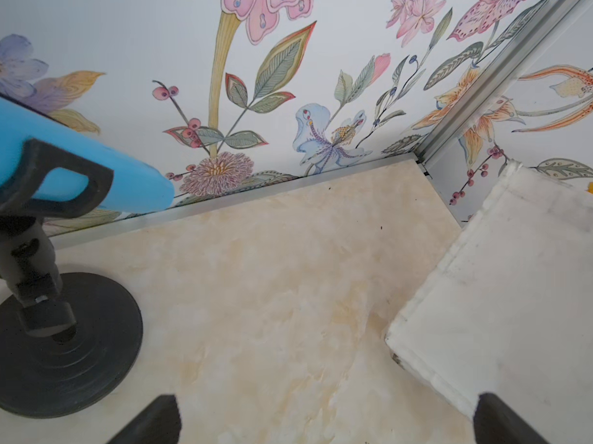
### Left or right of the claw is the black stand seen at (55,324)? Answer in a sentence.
In this image, the black stand seen at (55,324) sits on the gripper's left.

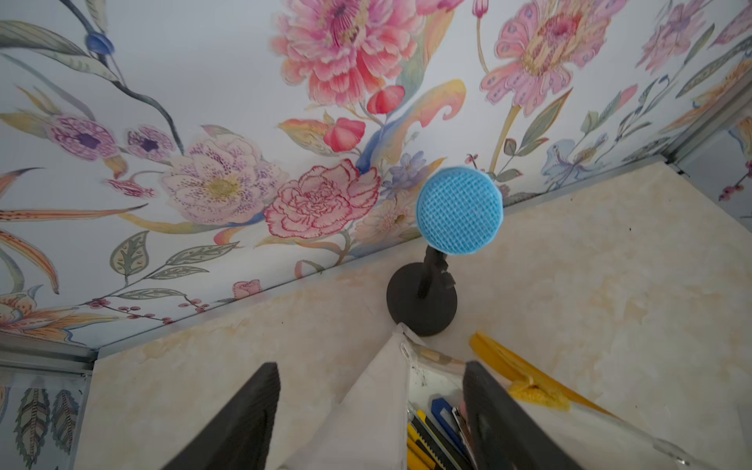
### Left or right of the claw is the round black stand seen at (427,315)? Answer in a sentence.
In this image, the round black stand seen at (427,315) sits on the gripper's right.

